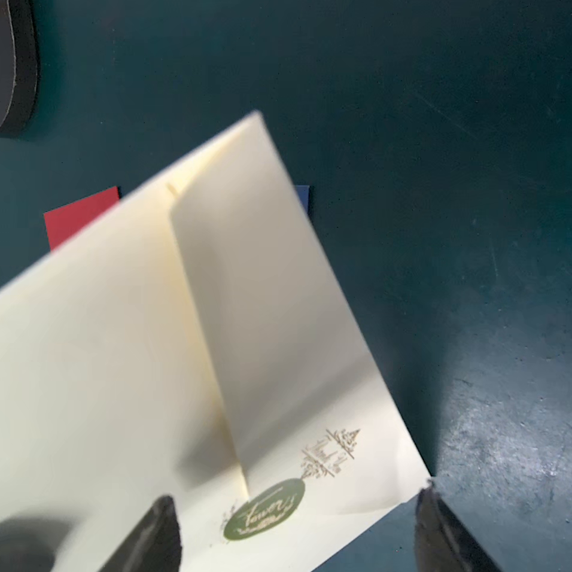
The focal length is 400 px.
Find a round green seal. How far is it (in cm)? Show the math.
Location: (264, 513)
Endpoints: (224, 536), (305, 486)
Span in the image = sqrt((305 - 224)^2 + (536 - 486)^2) = 95 px
Actual span: about 3.1 cm
Distance from the camera = focal length * actual span / span in the image = 400 * 3.1 / 95 = 13.1 cm
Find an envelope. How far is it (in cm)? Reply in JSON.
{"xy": [168, 363], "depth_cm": 8.1}
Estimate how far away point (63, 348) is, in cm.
7.1
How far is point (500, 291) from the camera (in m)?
0.192
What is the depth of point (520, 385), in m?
0.193
